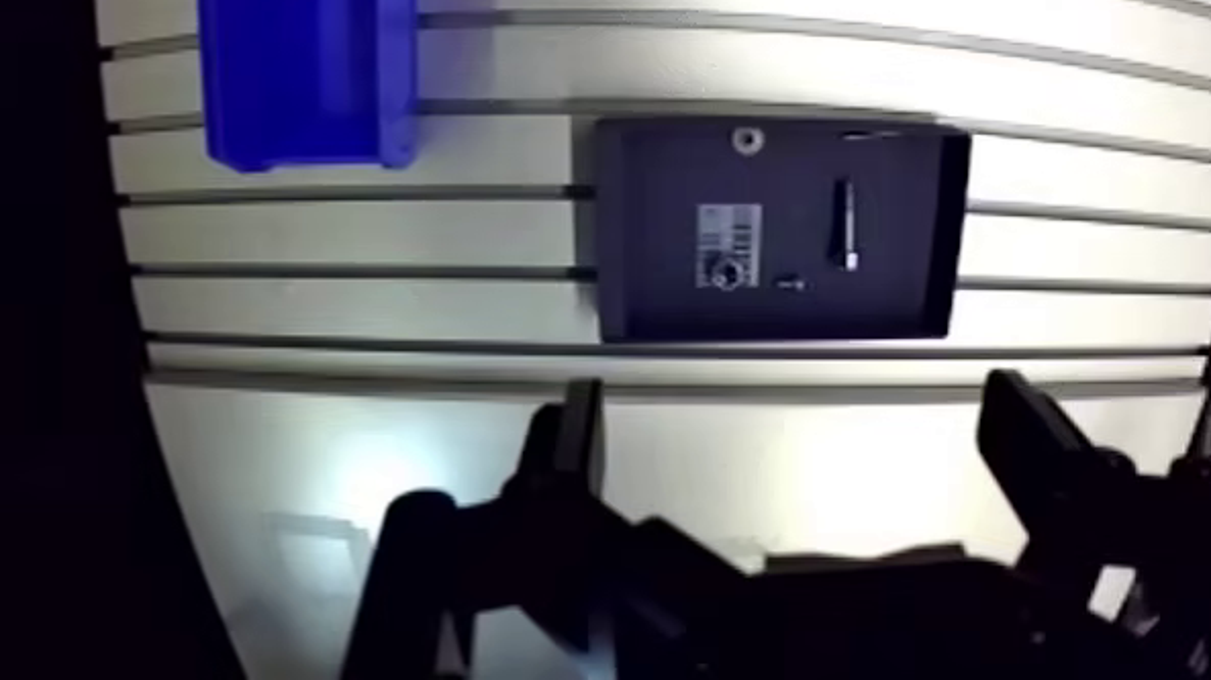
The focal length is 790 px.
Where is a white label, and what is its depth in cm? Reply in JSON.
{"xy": [730, 231], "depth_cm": 44.9}
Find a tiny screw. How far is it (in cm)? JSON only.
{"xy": [793, 280], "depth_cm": 45.8}
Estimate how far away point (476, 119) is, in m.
0.427
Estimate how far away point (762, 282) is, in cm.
46.1
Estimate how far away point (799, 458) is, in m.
0.508
